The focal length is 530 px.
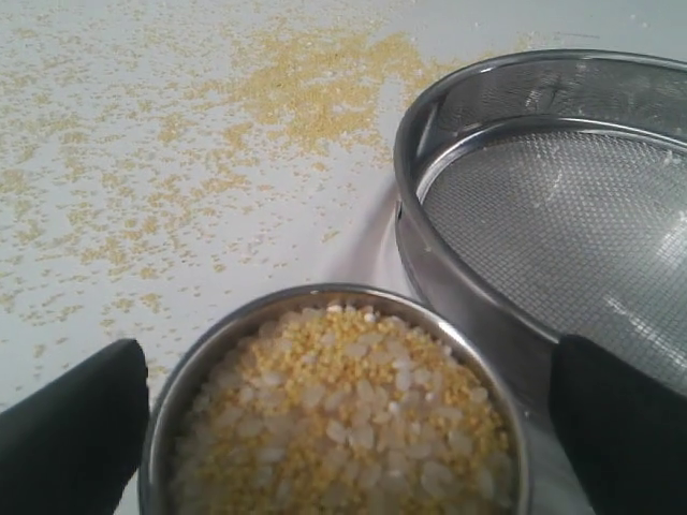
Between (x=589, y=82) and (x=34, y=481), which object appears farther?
(x=589, y=82)

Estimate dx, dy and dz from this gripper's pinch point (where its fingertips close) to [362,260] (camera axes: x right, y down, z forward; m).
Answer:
(0.007, -0.020, 0.107)

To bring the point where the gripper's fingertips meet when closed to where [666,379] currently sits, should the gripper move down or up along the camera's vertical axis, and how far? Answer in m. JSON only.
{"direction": "down", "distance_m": 0.021}

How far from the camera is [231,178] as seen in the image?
0.263 meters

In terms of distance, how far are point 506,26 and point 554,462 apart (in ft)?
1.168

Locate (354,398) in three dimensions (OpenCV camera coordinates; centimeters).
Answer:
(0.2, 3.1, 9.9)

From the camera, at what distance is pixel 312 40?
0.379 metres

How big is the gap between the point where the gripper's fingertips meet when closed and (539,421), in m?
0.084

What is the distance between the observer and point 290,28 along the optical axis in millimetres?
389

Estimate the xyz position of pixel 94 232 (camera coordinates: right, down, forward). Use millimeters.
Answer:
(-107, -1, 231)

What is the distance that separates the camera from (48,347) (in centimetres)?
18.9

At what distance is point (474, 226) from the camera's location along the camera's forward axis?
242mm

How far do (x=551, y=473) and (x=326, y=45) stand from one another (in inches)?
11.89

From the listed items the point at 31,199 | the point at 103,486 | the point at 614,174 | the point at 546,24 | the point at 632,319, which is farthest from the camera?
the point at 546,24

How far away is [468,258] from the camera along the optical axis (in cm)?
22.9

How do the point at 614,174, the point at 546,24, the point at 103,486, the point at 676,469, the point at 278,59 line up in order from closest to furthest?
the point at 676,469 < the point at 103,486 < the point at 614,174 < the point at 278,59 < the point at 546,24

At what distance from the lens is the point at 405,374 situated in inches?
4.06

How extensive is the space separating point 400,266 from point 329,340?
118 millimetres

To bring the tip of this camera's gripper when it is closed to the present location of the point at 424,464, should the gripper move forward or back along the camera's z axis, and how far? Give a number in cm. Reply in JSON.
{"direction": "back", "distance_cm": 2.9}

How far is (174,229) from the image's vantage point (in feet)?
0.772

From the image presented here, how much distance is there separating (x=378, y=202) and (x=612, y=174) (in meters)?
0.125

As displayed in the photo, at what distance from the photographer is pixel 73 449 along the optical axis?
0.088 m

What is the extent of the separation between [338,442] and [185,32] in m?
0.347

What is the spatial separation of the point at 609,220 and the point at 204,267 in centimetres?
18.8

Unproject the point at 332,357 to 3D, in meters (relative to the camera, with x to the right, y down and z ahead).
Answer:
(-0.002, 0.025, 0.106)

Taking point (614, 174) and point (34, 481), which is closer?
point (34, 481)

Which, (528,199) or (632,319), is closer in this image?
(632,319)
